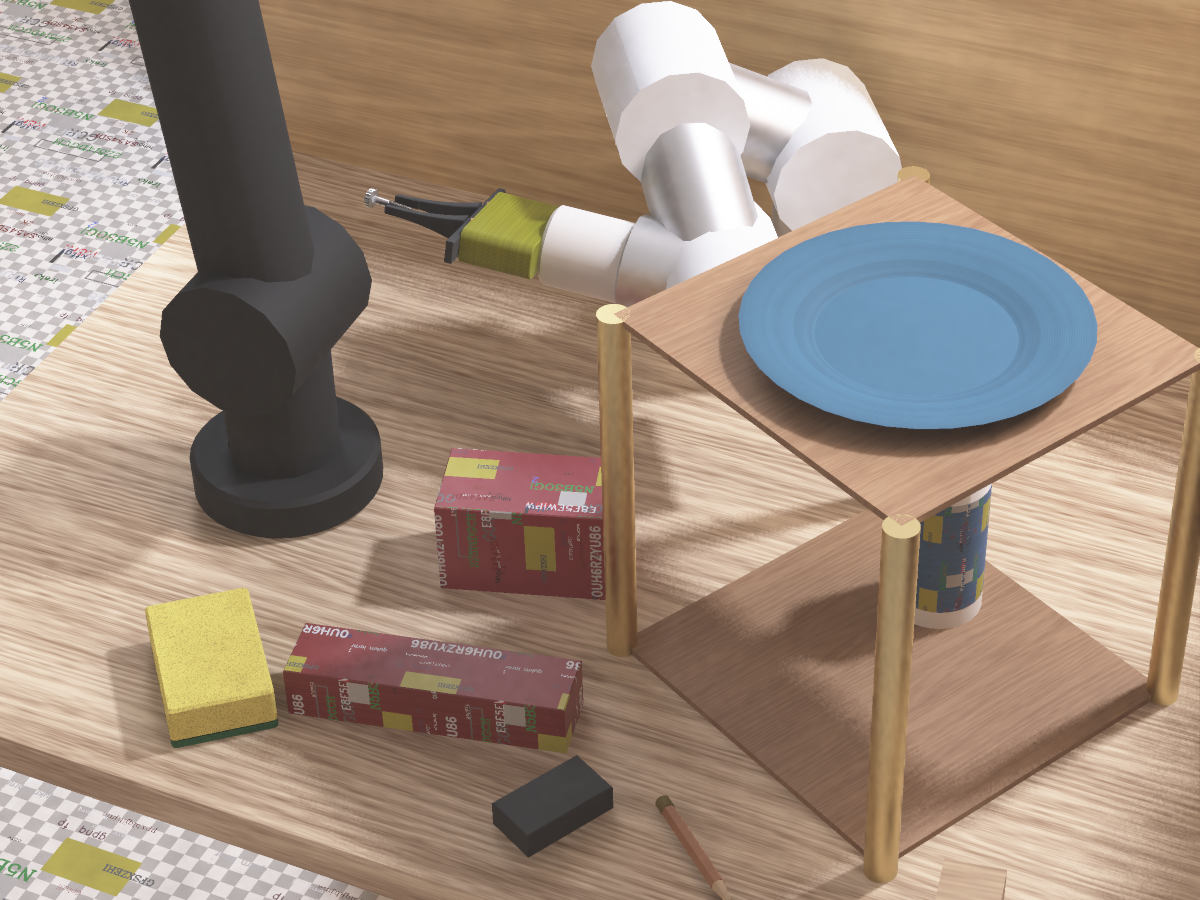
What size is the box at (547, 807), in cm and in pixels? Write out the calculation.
Real span: about 7.2 cm
Endpoints: (504, 833), (600, 777)
Span in the image = sqrt((600 - 504)^2 + (833 - 777)^2) = 111 px
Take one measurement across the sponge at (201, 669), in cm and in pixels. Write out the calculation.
Real span: about 7.1 cm
Endpoints: (158, 678), (264, 656)
Span in the image = sqrt((264 - 158)^2 + (678 - 656)^2) = 108 px
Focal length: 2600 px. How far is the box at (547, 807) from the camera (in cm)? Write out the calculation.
Distance from the camera = focal length * real span / span in the image = 2600 * 7.2 / 111 = 168.6 cm
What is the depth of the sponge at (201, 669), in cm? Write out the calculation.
Distance from the camera = focal length * real span / span in the image = 2600 * 7.1 / 108 = 170.9 cm
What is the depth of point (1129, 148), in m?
1.952
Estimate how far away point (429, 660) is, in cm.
172.9
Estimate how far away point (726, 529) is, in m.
1.889
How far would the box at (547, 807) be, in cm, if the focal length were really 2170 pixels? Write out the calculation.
Distance from the camera = focal length * real span / span in the image = 2170 * 7.2 / 111 = 140.8 cm
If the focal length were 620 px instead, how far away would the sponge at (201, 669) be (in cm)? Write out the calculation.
Distance from the camera = focal length * real span / span in the image = 620 * 7.1 / 108 = 40.8 cm
